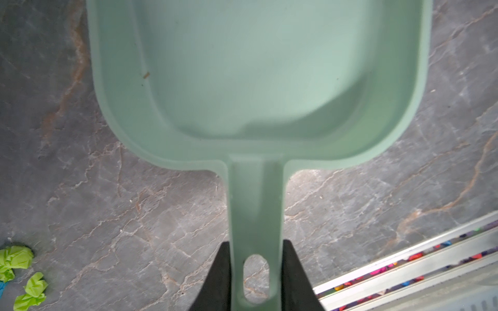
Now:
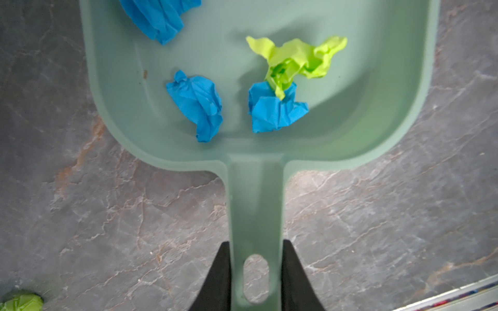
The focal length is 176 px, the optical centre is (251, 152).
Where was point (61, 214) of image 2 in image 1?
[47, 161]
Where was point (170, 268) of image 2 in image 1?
[149, 217]
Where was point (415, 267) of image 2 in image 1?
[384, 215]
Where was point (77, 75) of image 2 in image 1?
[57, 22]
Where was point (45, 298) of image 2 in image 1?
[35, 251]
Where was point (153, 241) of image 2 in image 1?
[131, 188]
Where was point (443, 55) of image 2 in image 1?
out of view
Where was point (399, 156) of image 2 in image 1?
hidden
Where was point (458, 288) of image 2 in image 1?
[430, 239]
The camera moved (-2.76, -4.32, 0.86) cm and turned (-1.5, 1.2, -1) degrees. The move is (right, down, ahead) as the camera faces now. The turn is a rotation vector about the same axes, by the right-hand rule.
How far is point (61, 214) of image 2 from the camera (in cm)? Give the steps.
Match in image 1: (47, 161)
Lens distortion: small
Without the rotation = (47, 161) rotated by (1.5, -1.2, 1) degrees = (38, 153)
Disparity in y = 153 - 214 = -61 px
Pixels from centre = 153 - 152 = 1 px
Depth = (focal length * move down - pixels from centre * move ahead) / disparity = (176 * (-4.32) - 1 * 0.86) / (-61) = (-760.32 - 0.86) / (-61) = -761.18 / (-61) = 12.5 cm
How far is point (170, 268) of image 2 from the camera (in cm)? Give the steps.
Match in image 1: (149, 217)
Lens distortion: small, but non-square pixels can throw off triangulation
Estimated depth: about 15.0 cm
